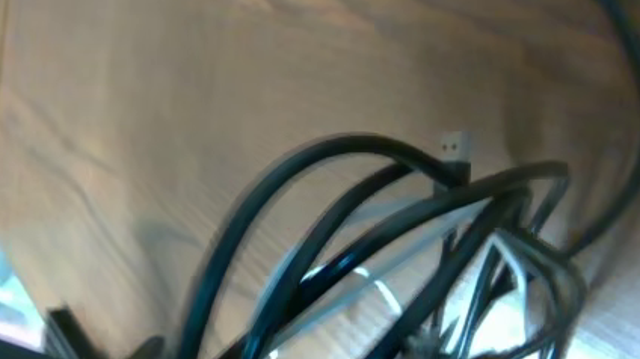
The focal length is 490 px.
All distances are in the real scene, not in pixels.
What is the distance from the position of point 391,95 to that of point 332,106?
40 mm

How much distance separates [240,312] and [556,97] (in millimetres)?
242

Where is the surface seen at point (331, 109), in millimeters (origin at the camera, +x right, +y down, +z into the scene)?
(6, -41, 294)

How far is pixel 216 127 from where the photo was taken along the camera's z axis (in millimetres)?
366

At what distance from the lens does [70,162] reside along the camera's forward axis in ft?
1.80

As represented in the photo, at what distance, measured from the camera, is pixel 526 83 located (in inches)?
8.82

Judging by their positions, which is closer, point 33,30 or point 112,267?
point 112,267

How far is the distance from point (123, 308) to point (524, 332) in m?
0.38

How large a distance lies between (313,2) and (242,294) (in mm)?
202

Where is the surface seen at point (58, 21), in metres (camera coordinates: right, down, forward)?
(-0.315, -0.190, 0.570)

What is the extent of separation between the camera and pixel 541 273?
215mm

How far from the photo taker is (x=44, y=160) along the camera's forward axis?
60.3cm

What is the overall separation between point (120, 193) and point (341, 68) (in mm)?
285

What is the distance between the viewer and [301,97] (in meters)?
0.31

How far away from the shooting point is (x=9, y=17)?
691mm

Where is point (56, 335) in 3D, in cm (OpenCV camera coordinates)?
(-30.4, 18.0, 52.9)

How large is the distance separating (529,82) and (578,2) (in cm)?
3.5

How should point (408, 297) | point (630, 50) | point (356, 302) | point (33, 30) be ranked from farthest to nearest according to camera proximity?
1. point (33, 30)
2. point (356, 302)
3. point (408, 297)
4. point (630, 50)

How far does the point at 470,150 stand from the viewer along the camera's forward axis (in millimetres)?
240

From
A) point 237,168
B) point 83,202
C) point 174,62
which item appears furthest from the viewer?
point 83,202

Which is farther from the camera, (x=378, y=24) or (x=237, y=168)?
(x=237, y=168)

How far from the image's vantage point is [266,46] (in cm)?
33.1

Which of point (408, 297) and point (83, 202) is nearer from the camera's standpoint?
point (408, 297)
